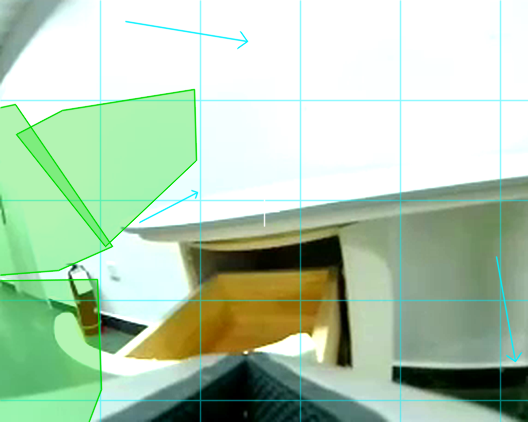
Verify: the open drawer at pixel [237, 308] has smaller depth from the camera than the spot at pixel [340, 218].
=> no
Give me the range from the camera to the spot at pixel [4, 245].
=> roughly 239.1 cm
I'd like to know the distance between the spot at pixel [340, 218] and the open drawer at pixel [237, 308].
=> roughly 28.0 cm
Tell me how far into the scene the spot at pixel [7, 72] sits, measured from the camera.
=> roughly 175.1 cm
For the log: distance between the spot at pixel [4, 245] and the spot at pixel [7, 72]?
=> roughly 186.7 cm
